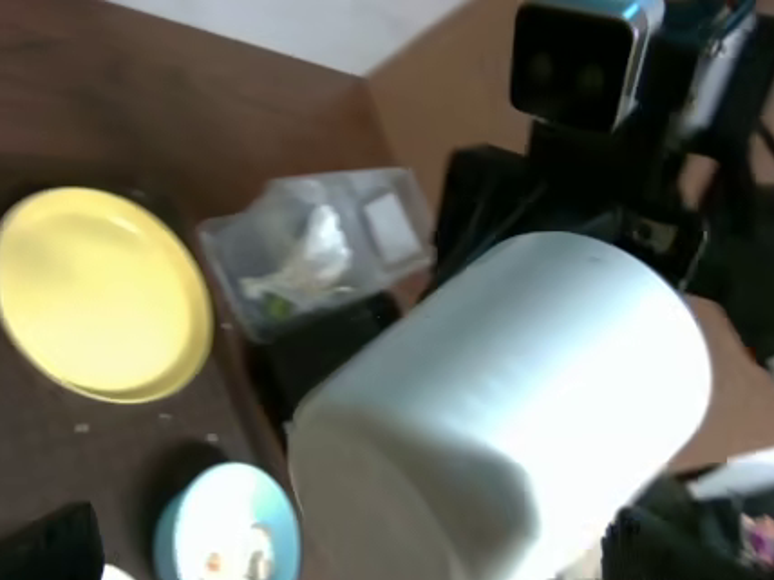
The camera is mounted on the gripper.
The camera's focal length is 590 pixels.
[INFO] the yellow plate real width (centimetres): 18.7
[INFO] depth of the yellow plate (centimetres): 48.1
[INFO] distance from the yellow plate located at (100, 297) to the light blue bowl located at (232, 494) (centimetres): 19.6
